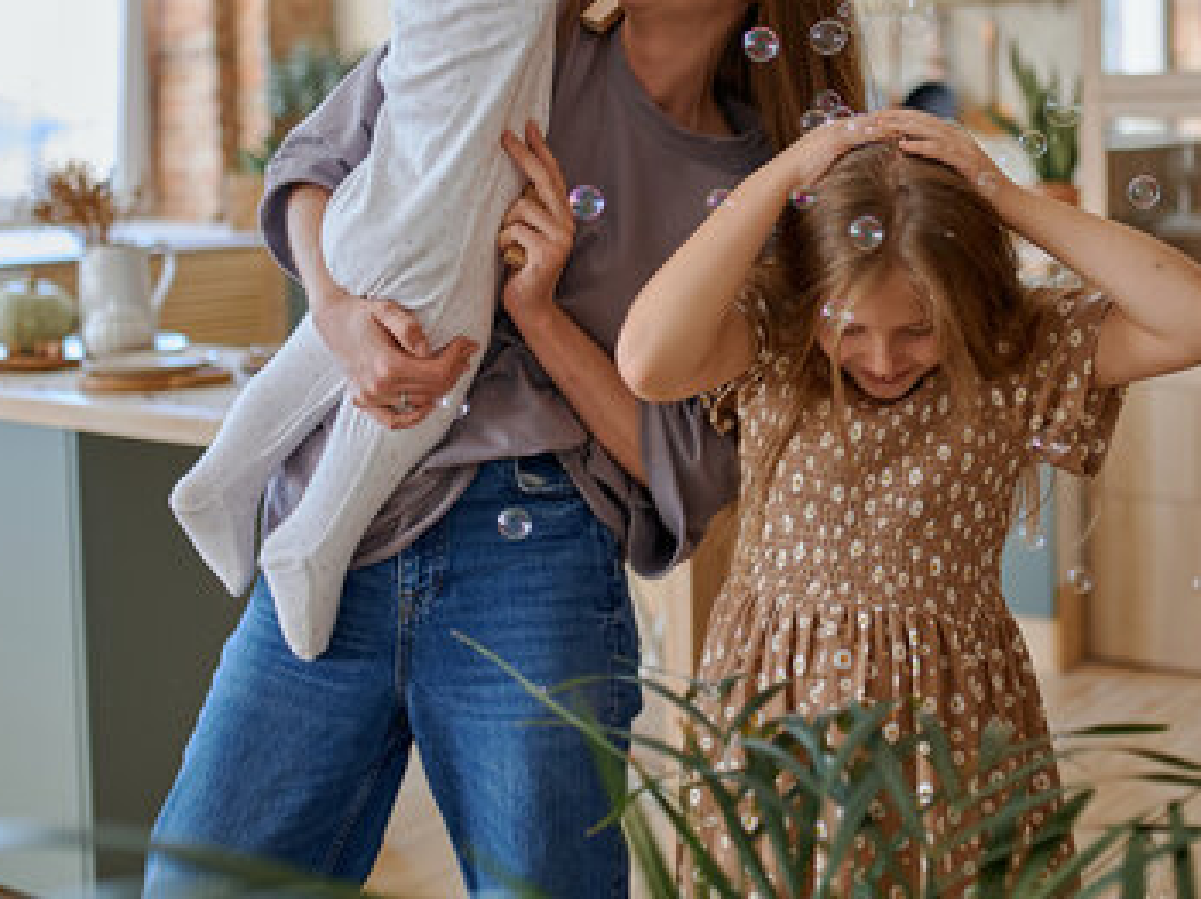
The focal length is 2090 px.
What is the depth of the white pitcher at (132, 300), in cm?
314.5
